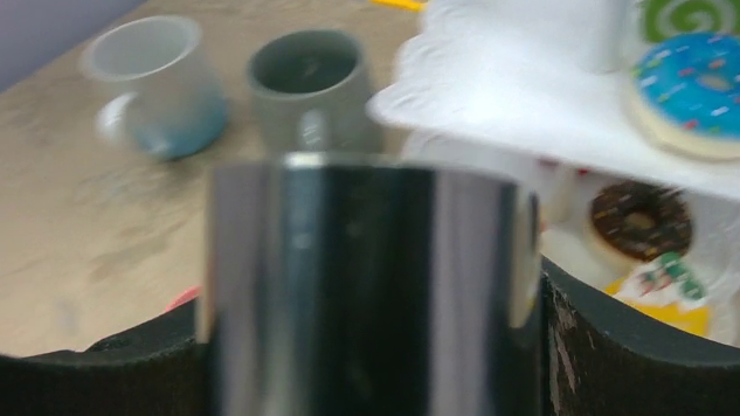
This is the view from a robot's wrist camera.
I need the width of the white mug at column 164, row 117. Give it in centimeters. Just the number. 8.4
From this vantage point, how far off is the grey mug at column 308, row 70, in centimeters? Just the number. 41.9
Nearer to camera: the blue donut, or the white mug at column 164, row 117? blue donut
